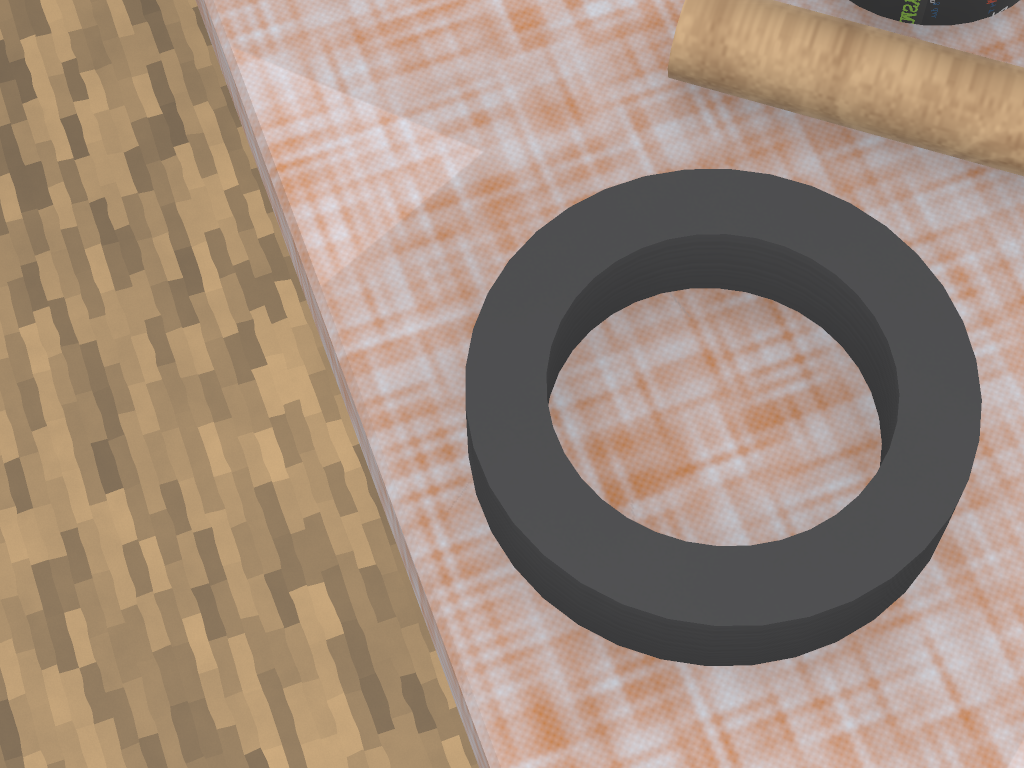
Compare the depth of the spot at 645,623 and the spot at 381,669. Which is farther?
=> Looks like the spot at 381,669.
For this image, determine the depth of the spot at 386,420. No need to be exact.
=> It's roughly 454 millimeters from the lens.
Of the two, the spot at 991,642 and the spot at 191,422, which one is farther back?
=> The farther one is the spot at 191,422.
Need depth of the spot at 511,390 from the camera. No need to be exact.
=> Close to 430 millimeters.
